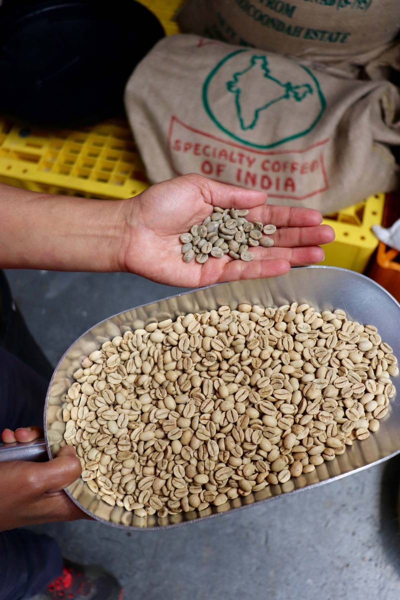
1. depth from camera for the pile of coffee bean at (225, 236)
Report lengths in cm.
I'd say 57.7 cm.
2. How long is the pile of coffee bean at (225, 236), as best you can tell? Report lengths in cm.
Probably 8.3 cm.
